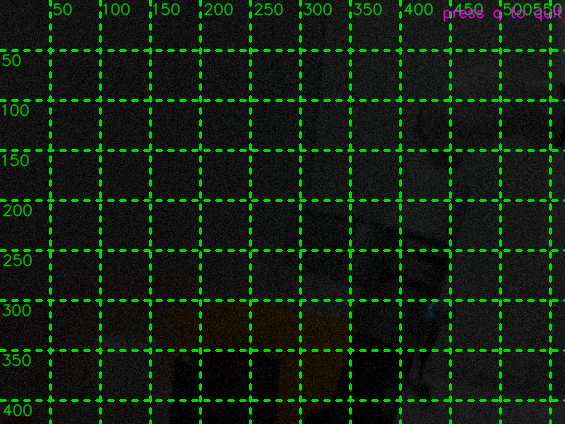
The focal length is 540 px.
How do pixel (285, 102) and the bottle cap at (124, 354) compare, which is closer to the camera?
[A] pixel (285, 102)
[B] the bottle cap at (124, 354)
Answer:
[B] the bottle cap at (124, 354)
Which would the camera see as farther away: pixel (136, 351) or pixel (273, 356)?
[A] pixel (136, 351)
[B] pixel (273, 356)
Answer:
[B] pixel (273, 356)
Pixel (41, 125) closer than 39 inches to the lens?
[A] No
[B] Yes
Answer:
[B] Yes
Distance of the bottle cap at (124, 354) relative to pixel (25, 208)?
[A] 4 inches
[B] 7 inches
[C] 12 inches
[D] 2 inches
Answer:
[C] 12 inches
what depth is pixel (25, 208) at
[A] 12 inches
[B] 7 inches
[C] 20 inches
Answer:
[C] 20 inches
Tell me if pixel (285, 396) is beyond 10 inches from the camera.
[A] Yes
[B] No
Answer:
[A] Yes
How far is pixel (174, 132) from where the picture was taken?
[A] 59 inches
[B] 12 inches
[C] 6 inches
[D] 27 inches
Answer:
[D] 27 inches
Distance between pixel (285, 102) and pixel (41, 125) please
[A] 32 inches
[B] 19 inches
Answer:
[B] 19 inches
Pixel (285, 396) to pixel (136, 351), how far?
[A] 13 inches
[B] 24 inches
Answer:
[A] 13 inches
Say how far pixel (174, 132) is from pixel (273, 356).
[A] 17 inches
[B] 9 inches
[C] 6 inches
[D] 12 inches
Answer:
[D] 12 inches
